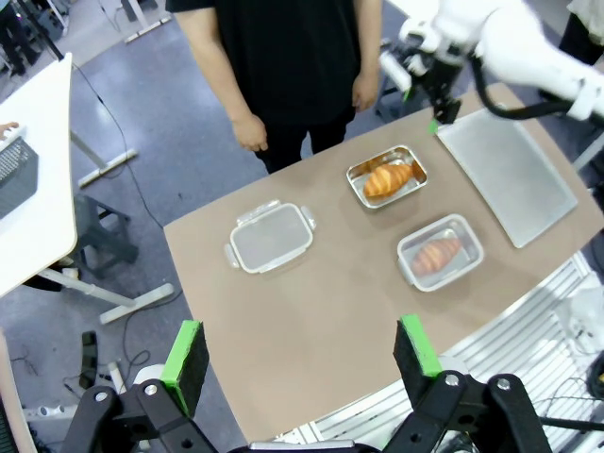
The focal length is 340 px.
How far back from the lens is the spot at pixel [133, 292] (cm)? Roughly 176.4 cm.
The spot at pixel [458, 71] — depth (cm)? 50.5 cm from the camera.
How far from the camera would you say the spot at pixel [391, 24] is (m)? Depth: 2.357 m.
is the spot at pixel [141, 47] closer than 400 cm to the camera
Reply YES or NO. YES.
